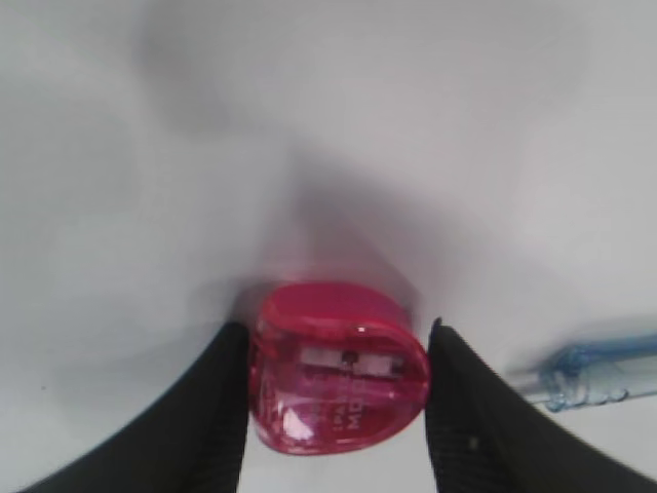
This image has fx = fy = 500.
### Is the spot at pixel (473, 141) further away from the camera than the spot at pixel (462, 416)? Write 1 for yes and 0 for no.
1

### Would you say the spot at pixel (314, 227) lies more than 30 cm from where the camera is? Write 1 for yes and 0 for no.
0

### For the log: distance between the spot at pixel (473, 141) and the spot at pixel (186, 43)?
6.1 cm.

### Quick one: depth of the spot at pixel (273, 159)?
10.2 cm.

### How far is the spot at pixel (373, 332) from where the picture was taken?
10.3 cm.

### The spot at pixel (61, 183) is less than 5.1 cm from camera, true? Write 1 for yes and 0 for no.
0

